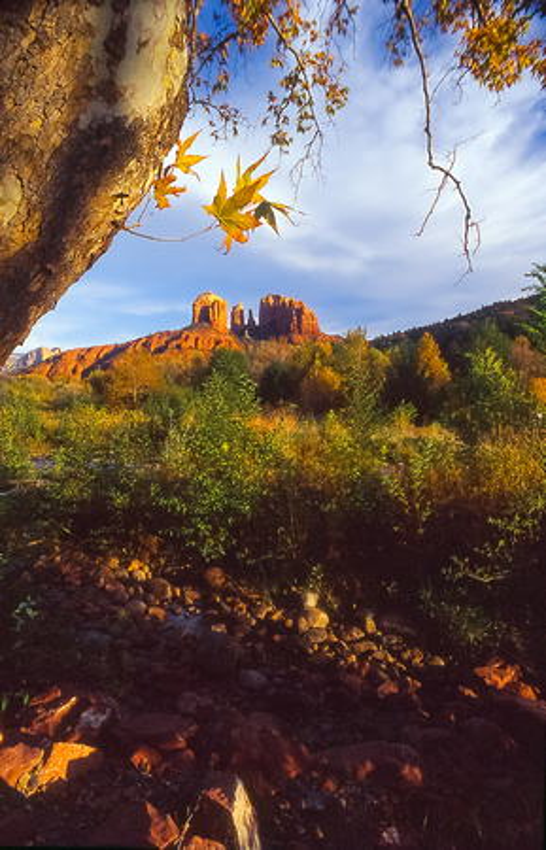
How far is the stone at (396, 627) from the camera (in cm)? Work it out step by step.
Edges: (377, 622), (418, 631)
Actual span ≈ 29.0 cm
Apparent span = √((418 − 377)² + (631 − 622)²) = 42 px
Focal length ≈ 440 px
Depth = focal length × actual span / apparent span = 440 × 29.0 / 42 = 303.8 cm
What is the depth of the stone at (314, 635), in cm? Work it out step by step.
Edges: (304, 635), (327, 635)
Actual span ≈ 15.1 cm
Apparent span = 327 − 304 = 23 px
Depth = focal length × actual span / apparent span = 440 × 15.1 / 23 = 288.9 cm
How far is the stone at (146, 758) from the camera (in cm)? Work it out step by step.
Edges: (135, 751), (157, 768)
Actual span ≈ 10.0 cm
Apparent span = √((157 − 135)² + (768 − 751)²) = 28 px
Depth = focal length × actual span / apparent span = 440 × 10.0 / 28 = 157.1 cm
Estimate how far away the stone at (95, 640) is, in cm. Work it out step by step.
Edges: (77, 637), (111, 643)
Actual span ≈ 20.3 cm
Apparent span = √((111 − 77)² + (643 − 637)²) = 35 px
Depth = focal length × actual span / apparent span = 440 × 20.3 / 35 = 255.2 cm
